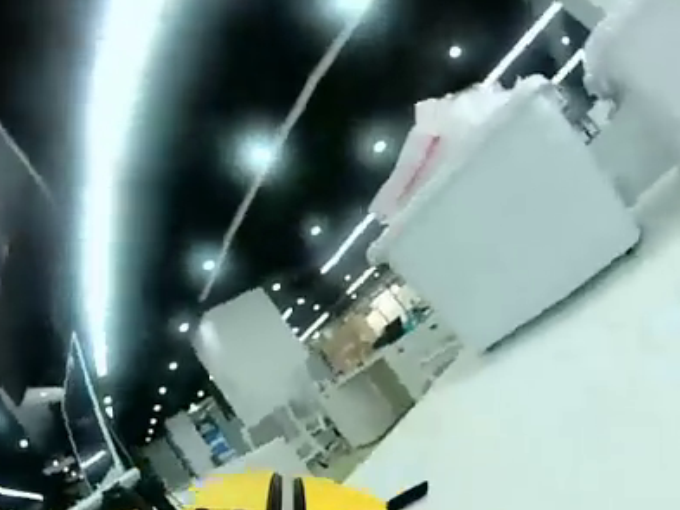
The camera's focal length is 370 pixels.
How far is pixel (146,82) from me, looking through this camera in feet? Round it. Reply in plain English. As far as I can tell, pixel (146,82) is 7 ft from the camera.
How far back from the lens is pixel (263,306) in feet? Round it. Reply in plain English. In camera coordinates, pixel (263,306) has a depth of 18 ft.
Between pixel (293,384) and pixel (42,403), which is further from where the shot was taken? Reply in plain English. Comparing pixel (293,384) and pixel (42,403), the more distant object is pixel (293,384).
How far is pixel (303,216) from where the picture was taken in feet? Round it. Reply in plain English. In this image, the depth of pixel (303,216) is roughly 16 ft.
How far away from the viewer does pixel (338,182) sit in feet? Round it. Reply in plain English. In camera coordinates, pixel (338,182) has a depth of 15 ft.
